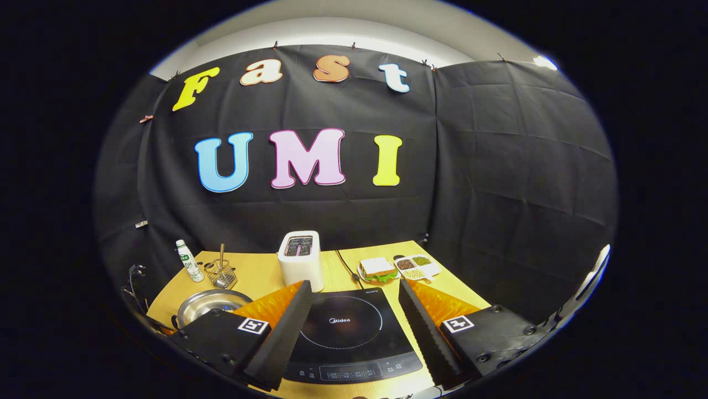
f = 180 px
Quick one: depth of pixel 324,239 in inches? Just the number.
36.3
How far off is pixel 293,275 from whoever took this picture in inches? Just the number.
18.6
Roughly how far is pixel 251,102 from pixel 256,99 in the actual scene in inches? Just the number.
1.2
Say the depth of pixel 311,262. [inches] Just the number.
18.9
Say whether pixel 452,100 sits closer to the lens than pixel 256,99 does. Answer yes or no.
no
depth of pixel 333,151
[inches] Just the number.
32.6
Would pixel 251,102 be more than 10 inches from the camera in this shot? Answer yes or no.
yes
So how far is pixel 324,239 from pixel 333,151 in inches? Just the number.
20.4
